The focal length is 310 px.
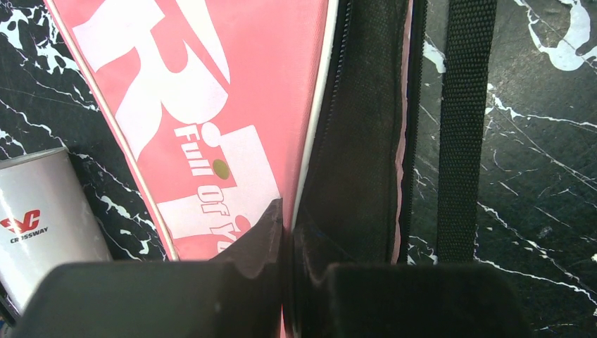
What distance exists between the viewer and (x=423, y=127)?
15.7 cm

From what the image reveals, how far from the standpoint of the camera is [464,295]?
0.101 ft

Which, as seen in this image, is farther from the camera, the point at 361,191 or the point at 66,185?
the point at 66,185

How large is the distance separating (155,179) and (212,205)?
0.043m

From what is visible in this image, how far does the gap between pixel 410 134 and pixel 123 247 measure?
0.794 feet

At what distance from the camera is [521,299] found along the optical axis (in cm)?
17.4

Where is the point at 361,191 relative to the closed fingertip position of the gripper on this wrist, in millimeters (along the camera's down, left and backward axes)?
(-8, -38, -12)

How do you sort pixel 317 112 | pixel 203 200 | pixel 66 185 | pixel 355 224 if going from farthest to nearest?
1. pixel 66 185
2. pixel 203 200
3. pixel 355 224
4. pixel 317 112

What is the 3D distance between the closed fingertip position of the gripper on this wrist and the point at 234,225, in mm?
55

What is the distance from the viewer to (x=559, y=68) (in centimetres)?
13.3

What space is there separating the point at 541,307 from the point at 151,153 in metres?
0.249

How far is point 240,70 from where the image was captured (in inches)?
6.01

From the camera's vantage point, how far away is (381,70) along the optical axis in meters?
0.146

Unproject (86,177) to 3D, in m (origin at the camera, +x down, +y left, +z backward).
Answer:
(0.004, 0.164, -0.241)

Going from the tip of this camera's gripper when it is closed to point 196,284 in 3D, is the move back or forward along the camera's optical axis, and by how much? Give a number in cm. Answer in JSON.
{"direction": "back", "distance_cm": 11.8}

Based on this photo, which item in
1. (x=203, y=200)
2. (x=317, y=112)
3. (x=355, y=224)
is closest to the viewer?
(x=317, y=112)

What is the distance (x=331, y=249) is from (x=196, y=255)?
0.153 metres

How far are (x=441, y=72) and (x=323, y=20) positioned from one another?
0.216ft

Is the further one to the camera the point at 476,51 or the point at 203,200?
the point at 203,200

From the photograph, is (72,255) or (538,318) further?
(72,255)

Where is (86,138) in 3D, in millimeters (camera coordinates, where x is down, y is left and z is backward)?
(-26, 154, -227)

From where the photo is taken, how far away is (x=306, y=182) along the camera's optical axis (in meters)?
0.108

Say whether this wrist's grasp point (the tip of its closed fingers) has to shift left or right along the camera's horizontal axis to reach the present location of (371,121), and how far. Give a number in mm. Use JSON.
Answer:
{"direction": "right", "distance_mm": 41}

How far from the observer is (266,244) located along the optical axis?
91mm

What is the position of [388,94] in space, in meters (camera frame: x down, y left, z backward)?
(-0.038, -0.048, -0.151)

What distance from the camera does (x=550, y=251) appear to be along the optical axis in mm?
160

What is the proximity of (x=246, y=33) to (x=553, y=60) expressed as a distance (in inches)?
5.44
